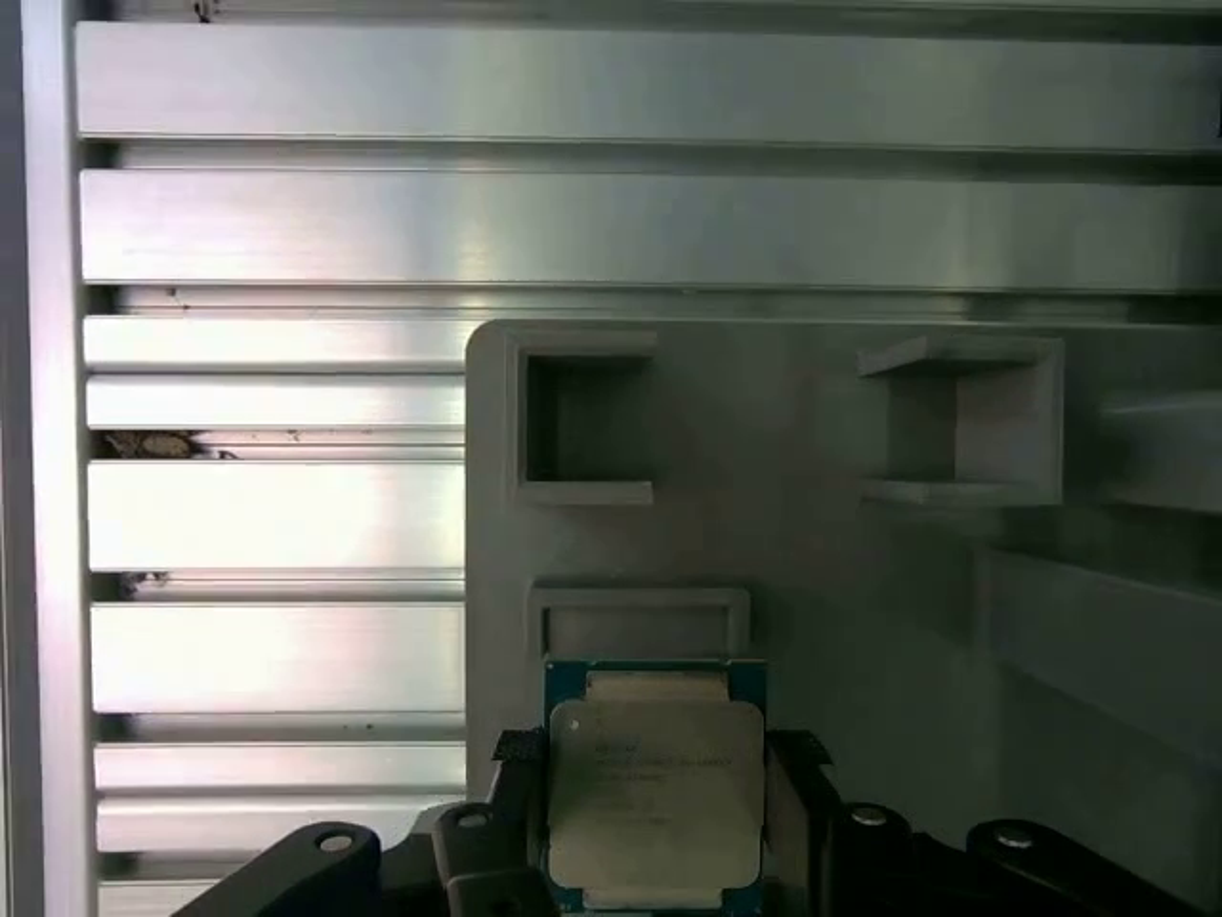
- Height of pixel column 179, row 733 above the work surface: 0.000 metres
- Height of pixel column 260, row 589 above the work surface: 0.000 metres
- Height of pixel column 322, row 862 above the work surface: 0.118 metres
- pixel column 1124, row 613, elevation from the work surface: 0.063 metres
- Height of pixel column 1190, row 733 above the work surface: 0.080 metres
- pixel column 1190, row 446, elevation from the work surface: 0.036 metres
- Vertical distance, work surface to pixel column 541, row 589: 0.017 metres
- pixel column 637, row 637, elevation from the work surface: 0.018 metres
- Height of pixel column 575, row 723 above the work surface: 0.068 metres
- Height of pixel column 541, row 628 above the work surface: 0.019 metres
